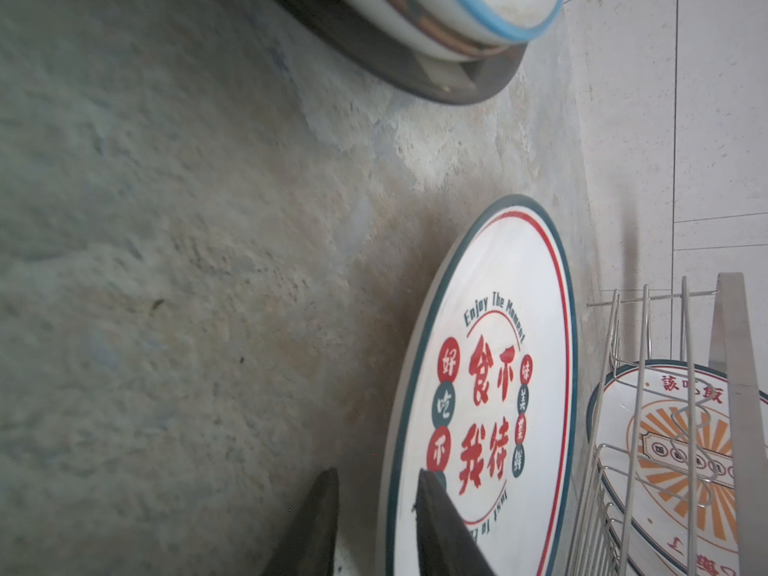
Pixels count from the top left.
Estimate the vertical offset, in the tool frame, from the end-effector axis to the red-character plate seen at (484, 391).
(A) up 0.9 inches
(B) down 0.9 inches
B

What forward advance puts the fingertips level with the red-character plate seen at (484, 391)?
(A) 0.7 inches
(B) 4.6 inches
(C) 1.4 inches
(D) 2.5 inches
D

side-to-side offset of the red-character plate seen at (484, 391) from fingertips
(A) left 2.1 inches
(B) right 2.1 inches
B

